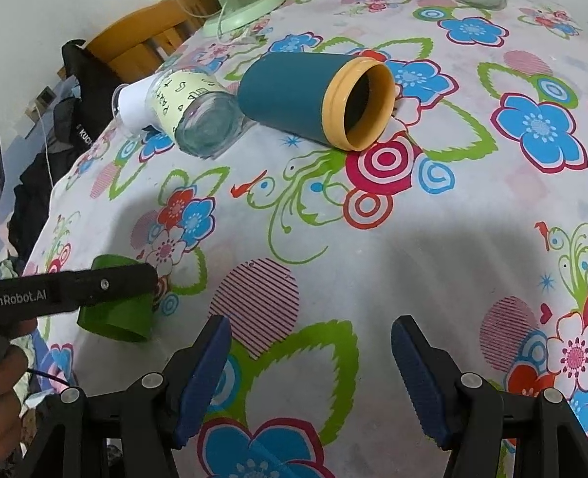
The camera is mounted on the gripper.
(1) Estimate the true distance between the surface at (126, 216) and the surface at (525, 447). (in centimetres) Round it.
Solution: 32 cm
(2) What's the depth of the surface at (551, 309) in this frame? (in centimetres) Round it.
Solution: 11 cm
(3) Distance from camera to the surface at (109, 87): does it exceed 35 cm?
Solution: Yes
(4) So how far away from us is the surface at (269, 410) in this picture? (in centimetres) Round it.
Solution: 14 cm
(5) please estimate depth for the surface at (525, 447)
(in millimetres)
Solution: 49 mm
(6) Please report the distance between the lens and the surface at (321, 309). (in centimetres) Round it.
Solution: 15 cm
